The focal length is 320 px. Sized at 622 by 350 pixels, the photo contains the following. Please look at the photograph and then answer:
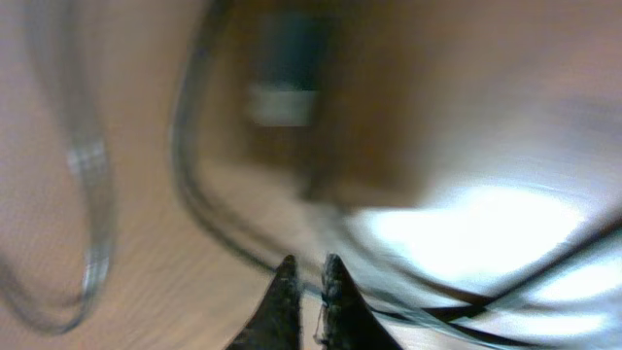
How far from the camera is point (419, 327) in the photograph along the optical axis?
0.125 metres

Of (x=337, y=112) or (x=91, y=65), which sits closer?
(x=337, y=112)

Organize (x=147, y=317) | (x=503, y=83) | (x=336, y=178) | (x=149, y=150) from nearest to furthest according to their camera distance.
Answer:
(x=503, y=83), (x=336, y=178), (x=149, y=150), (x=147, y=317)

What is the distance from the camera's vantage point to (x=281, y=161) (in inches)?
4.63

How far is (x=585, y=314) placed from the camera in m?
0.104

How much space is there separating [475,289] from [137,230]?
5.89 inches

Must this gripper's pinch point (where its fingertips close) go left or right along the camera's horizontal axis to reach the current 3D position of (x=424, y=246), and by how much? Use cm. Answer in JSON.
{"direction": "right", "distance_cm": 4.2}

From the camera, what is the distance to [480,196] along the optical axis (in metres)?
0.101

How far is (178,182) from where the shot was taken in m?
0.135

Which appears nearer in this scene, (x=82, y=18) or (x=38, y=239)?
(x=82, y=18)

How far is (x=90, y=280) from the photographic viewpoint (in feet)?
0.584

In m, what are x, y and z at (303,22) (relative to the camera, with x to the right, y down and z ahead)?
(-0.001, -0.047, 0.099)

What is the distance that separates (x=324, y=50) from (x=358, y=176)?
43mm

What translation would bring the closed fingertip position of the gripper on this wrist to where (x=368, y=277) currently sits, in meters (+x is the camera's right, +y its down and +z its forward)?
(0.024, 0.006, 0.029)

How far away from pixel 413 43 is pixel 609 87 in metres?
0.052

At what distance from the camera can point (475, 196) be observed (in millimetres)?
101

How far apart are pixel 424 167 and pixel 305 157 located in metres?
0.041

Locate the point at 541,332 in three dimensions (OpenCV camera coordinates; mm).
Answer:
(83, 56, 110)

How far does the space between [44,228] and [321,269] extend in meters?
0.160

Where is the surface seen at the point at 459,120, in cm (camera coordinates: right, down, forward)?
(4.6, -1.6, 9.6)

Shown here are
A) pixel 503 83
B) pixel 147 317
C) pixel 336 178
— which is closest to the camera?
pixel 503 83

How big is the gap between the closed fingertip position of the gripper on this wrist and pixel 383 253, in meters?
0.037

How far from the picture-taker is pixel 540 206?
0.317ft

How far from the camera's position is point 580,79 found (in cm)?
8.4

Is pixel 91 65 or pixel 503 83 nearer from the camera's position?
pixel 503 83

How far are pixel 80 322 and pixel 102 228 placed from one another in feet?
0.274

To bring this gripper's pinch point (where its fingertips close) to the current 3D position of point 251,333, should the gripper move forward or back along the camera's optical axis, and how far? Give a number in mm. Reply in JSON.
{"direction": "back", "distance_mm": 37}
